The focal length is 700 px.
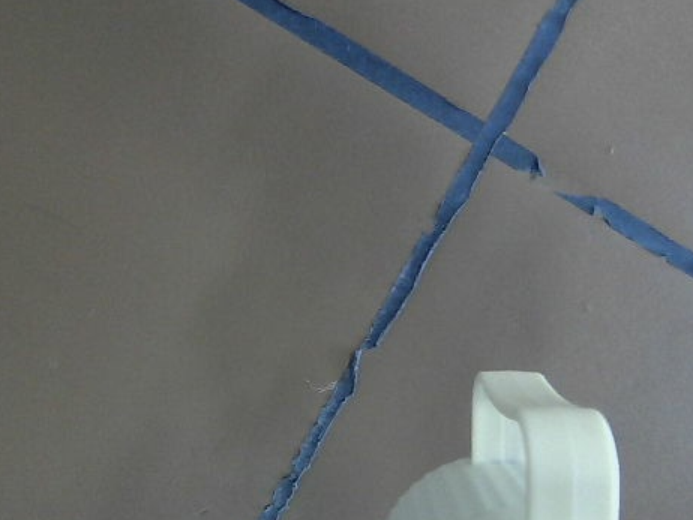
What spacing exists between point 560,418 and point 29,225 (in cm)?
22.9

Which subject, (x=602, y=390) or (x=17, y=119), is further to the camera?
(x=602, y=390)

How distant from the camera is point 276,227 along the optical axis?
293 millimetres

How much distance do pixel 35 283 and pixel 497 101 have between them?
0.20 meters

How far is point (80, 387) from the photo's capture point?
295 millimetres

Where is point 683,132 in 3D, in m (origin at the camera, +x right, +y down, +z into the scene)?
(0.148, -0.056, 0.305)

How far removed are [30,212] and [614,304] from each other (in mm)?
252

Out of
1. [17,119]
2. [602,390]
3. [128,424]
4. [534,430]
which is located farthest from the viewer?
[602,390]

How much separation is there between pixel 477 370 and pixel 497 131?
0.347ft

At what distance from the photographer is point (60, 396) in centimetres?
29.4

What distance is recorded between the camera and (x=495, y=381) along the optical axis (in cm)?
16.4

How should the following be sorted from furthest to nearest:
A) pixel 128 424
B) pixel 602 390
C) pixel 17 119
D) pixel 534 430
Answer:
pixel 602 390, pixel 128 424, pixel 17 119, pixel 534 430

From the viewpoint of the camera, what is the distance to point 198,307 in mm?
295

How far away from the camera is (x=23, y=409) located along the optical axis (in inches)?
11.56

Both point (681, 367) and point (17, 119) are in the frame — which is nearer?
point (17, 119)

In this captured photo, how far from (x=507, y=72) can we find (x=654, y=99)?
2.64 inches

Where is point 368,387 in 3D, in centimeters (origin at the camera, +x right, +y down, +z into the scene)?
(1.0, 5.7, 30.7)

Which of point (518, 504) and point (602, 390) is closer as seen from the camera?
point (518, 504)

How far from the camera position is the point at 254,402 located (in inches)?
11.95

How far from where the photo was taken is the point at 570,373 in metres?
0.32

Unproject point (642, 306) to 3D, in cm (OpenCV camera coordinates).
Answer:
(13.6, 2.1, 31.5)

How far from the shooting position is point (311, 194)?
0.29 m

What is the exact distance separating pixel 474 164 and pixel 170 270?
5.31 inches
